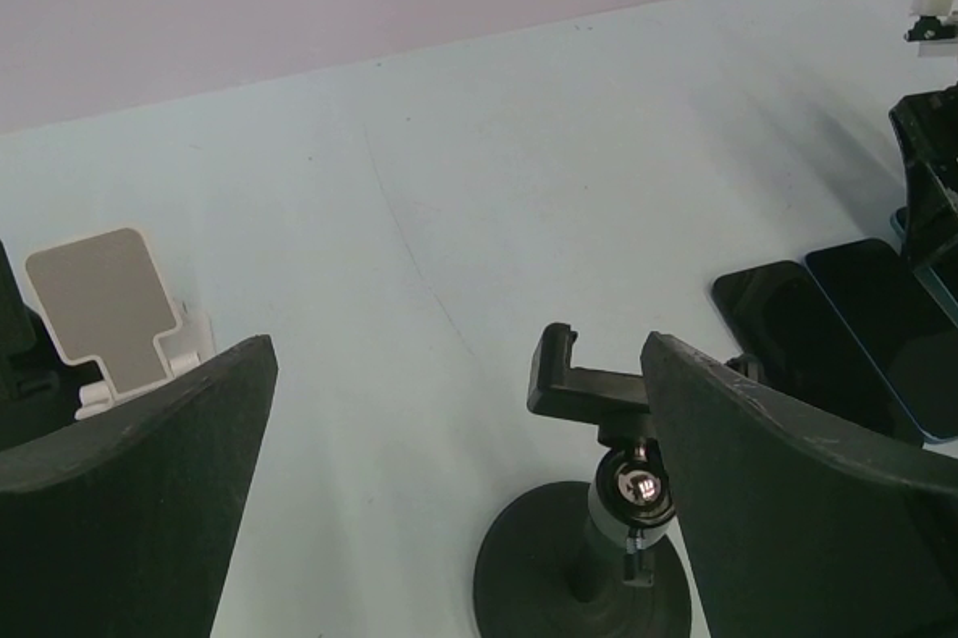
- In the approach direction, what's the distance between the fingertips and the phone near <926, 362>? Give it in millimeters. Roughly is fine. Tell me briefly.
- 122 mm along the approach axis.
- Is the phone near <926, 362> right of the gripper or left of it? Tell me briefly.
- Right for the phone near <926, 362>.
